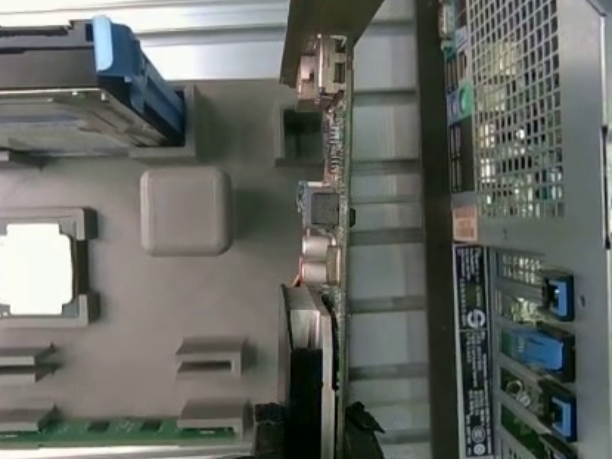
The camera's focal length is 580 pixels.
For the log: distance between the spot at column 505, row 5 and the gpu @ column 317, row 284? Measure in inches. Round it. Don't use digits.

Six inches.

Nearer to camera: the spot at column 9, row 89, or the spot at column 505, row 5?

The spot at column 9, row 89.

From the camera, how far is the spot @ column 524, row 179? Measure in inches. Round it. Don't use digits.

Nine inches.

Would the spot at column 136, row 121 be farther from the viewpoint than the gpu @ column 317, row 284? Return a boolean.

True

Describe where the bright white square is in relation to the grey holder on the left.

The bright white square is sitting in the grey holder.

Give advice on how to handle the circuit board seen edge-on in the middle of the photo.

Hold it by its edges and avoid pressing on the components that stick out from its surface.

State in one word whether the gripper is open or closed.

Closed

